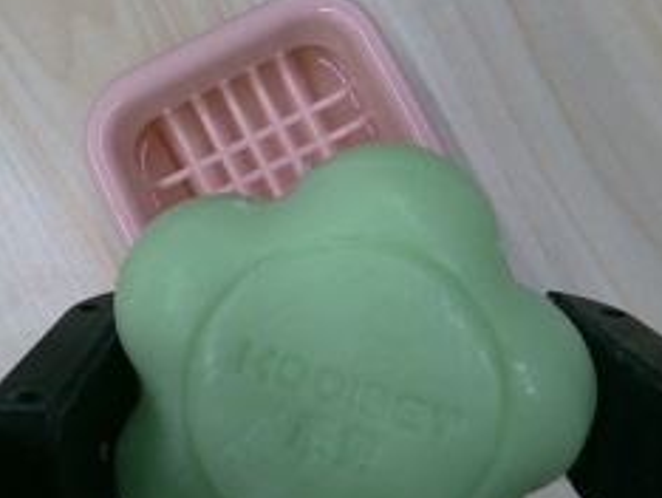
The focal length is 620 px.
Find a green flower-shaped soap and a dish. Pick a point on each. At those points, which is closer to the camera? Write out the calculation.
Green flower-shaped soap: pixel (346, 380), depth: about 6.9 cm
Dish: pixel (247, 114), depth: about 17.5 cm
Depths: 6.9 < 17.5
Closer to the camera: green flower-shaped soap
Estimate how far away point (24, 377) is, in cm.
7.1
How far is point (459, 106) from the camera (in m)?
0.191
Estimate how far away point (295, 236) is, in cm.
7.2
